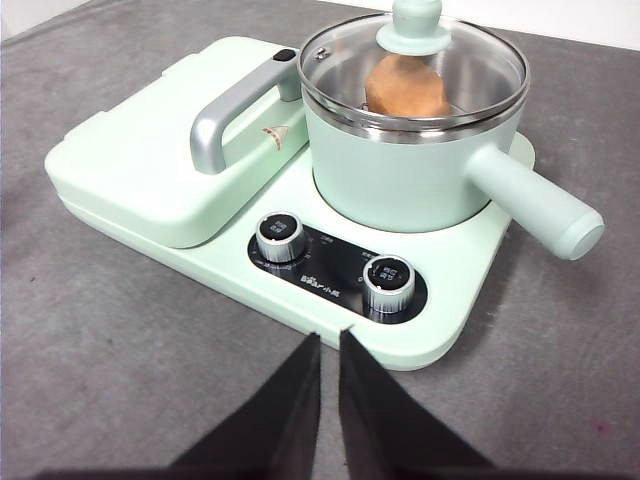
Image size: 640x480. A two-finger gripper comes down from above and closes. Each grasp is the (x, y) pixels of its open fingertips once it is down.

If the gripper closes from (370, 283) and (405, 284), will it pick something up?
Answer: No

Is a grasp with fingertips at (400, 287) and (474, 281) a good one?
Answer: No

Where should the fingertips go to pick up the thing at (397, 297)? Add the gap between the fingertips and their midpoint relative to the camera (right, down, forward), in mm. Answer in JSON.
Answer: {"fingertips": [[346, 284], [429, 292]], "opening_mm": 53, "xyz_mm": [39, 33, 293]}

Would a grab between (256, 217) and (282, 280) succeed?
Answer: Yes

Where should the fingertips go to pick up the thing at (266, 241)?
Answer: [[245, 217], [324, 269]]

